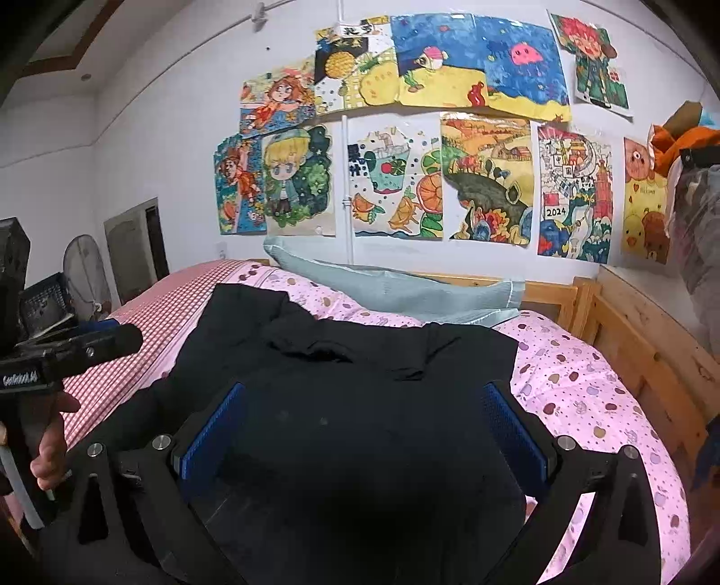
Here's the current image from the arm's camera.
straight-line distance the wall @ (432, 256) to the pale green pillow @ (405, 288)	15.6 centimeters.
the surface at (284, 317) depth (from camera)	44.8 centimeters.
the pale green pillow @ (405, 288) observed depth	68.9 centimeters.
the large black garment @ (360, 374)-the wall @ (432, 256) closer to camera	The large black garment.
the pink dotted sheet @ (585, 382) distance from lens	29.3 centimeters.
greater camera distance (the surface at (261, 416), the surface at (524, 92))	The surface at (524, 92).
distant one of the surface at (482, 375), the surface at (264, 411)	The surface at (482, 375).
